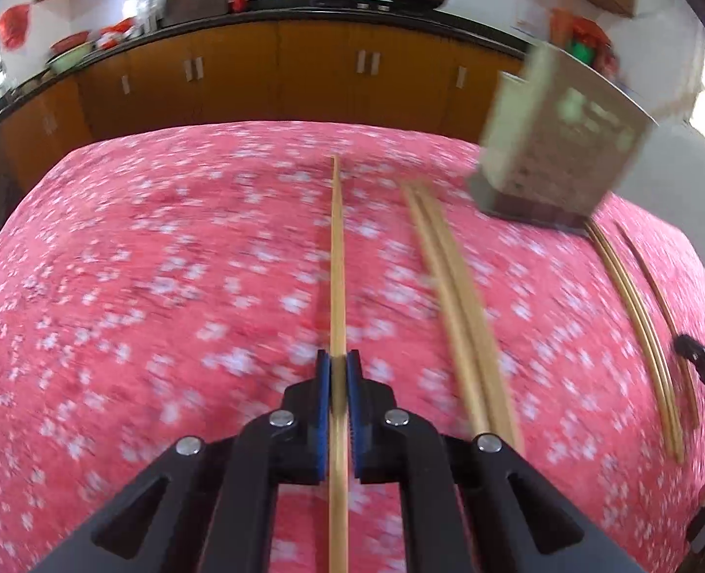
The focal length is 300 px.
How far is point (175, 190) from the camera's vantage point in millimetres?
195

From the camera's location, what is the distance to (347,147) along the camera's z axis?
0.830ft

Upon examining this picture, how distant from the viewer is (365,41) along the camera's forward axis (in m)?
0.934

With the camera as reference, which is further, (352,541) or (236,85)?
(236,85)

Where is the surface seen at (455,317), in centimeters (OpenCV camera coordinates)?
(5.4, 1.6, 15.1)

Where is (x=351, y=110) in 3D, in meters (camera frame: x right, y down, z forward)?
(0.004, -0.801, 1.203)

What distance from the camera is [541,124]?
0.151m

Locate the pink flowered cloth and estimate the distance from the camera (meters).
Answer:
(143, 286), 0.141 meters

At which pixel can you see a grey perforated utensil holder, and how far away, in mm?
(559, 144), 161 mm

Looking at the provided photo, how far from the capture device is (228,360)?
125 mm

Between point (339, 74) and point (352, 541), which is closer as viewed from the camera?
point (352, 541)

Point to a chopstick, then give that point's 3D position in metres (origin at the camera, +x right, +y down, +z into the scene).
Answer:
[337,262], at (-0.008, -0.013, 0.159)

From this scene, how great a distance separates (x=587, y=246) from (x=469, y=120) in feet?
4.292

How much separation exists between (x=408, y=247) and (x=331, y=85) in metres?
1.257

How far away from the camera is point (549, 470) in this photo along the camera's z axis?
0.341 ft

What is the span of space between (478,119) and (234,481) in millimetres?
1579

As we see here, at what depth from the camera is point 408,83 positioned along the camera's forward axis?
42.87 inches

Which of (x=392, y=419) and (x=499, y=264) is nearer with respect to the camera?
(x=392, y=419)

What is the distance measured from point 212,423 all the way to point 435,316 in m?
0.119

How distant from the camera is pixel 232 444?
7.0 cm
